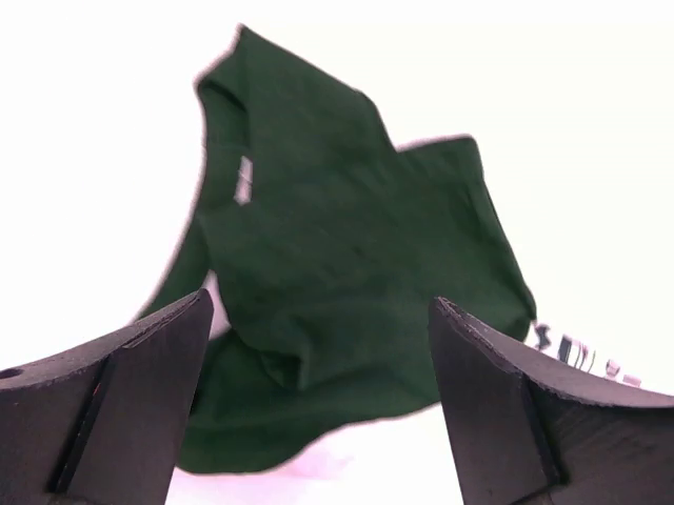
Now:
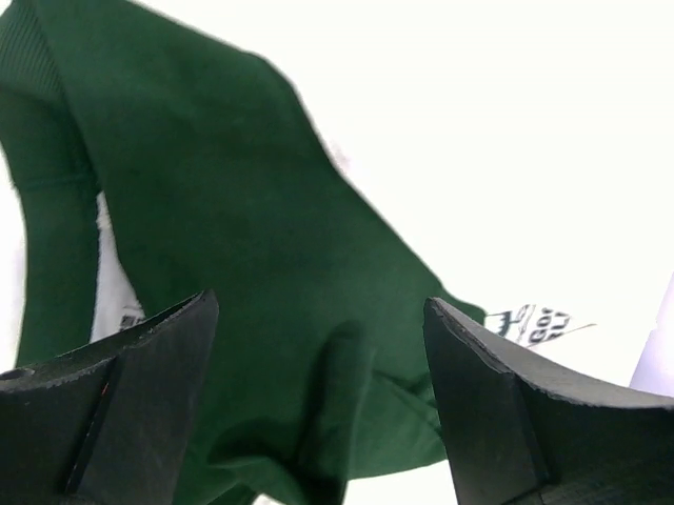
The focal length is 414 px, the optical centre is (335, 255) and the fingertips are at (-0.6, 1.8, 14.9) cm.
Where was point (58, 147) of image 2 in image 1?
[232, 126]
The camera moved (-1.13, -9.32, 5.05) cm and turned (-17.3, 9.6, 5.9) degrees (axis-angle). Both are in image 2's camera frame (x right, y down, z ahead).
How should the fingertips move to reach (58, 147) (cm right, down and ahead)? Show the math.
In image 1: (232, 126)
Lens distortion: small
Corrected for the turn = (232, 126) rotated by (17.3, -9.6, -5.9) degrees = (106, -27)
Shift in y = -27 - 147 = -174 px
Pixels from centre = -27 - 255 = -282 px
Depth = (focal length × move down - pixels from centre × move ahead) / shift = (414 × (-9.32) - (-282) × 5.05) / (-174) = (-3858.48 - (-1424.1)) / (-174) = -2434.38 / (-174) = 14.0 cm
Right of the camera = (x - centre x) × depth / focal length = (58 - 335) × 14.0 / 414 = -9.4 cm
Down from the camera = (y - centre y) × depth / focal length = (147 - 255) × 14.0 / 414 = -3.7 cm
Offset = (right, down, depth) - fingertips = (-9.4, -3.7, 14.0) - (-0.6, 1.8, 14.9) = (-8.8, -5.5, -0.9) cm
Between the fingers? no
